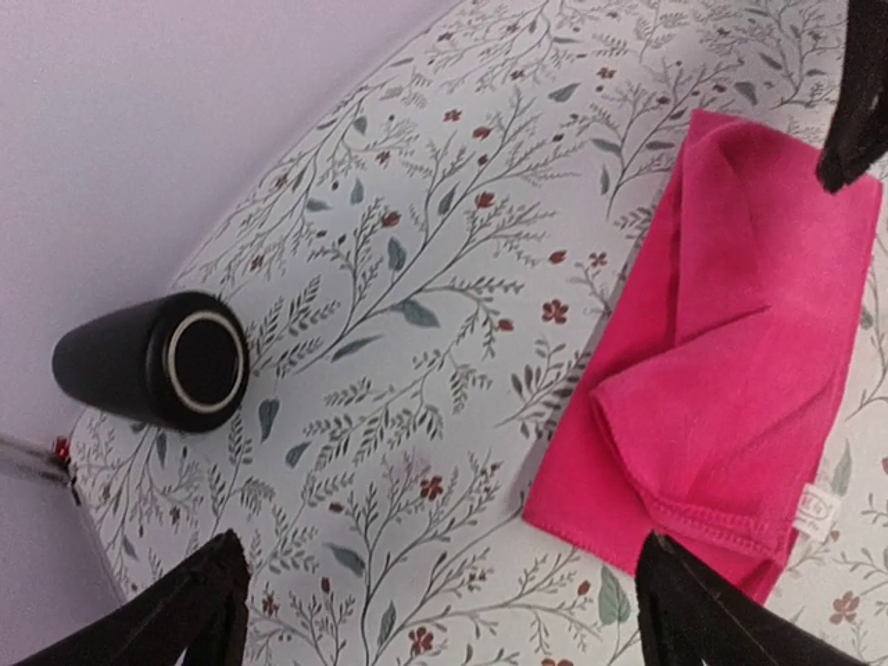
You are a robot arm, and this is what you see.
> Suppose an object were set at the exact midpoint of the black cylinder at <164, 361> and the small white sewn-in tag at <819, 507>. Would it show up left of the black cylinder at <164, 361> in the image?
no
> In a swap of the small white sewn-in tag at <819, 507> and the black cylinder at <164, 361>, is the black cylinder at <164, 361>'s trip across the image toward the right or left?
right
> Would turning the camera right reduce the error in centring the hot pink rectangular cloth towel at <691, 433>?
yes
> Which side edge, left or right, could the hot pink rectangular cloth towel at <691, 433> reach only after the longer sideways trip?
left
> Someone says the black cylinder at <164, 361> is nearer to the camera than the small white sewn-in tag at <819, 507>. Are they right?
no
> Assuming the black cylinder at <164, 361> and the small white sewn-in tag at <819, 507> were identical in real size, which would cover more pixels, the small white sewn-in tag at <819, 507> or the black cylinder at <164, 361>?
the small white sewn-in tag
